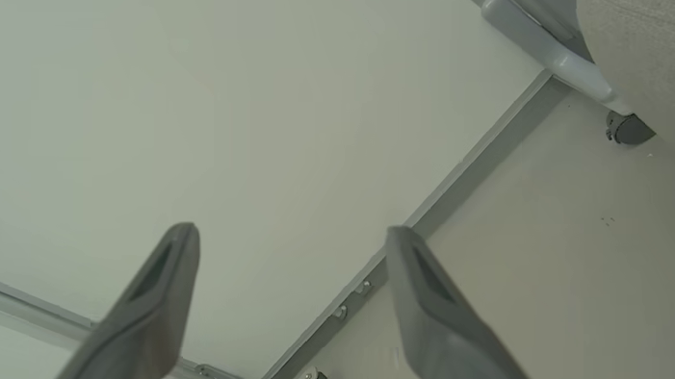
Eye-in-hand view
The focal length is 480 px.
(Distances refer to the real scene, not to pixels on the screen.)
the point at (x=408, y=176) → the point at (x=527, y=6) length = 33.1 cm
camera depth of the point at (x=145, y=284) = 8.8 cm
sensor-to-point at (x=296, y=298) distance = 101.4 cm
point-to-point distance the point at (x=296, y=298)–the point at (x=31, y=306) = 56.3 cm
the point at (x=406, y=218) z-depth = 93.8 cm
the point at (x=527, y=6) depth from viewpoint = 76.8 cm
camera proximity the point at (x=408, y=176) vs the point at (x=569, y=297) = The point at (x=569, y=297)
